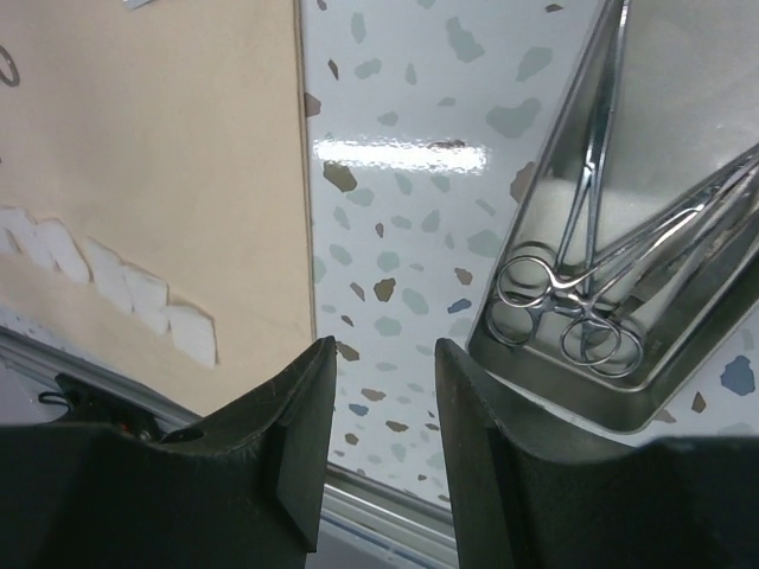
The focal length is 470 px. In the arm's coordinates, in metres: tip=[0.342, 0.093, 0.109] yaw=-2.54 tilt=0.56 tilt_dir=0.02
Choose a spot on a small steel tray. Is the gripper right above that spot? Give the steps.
Small steel tray: at (686, 117)
Spot straight below the gripper: (483, 228)
Offset right in the image ~ 0.068 m
Offset up in the image ~ 0.060 m
Image right, in the arm's axes = (cos(yaw), sin(yaw)) = (cos(-2.54), sin(-2.54)) = (-0.824, -0.566)
Image up, in the arm's axes = (-sin(yaw), cos(yaw)) = (0.566, -0.824)
Move = offset right * image right + offset up * image up = 0.068 * (-0.824, -0.566) + 0.060 * (0.566, -0.824) = (-0.022, -0.088) m
New position = tip + move = (0.342, 0.093) + (-0.022, -0.088) = (0.320, 0.005) m
Length of the move = sqrt((-0.022)**2 + (-0.088)**2) = 0.091 m
Lined up (within 0.02 m)? 0.091 >= 0.02, so no
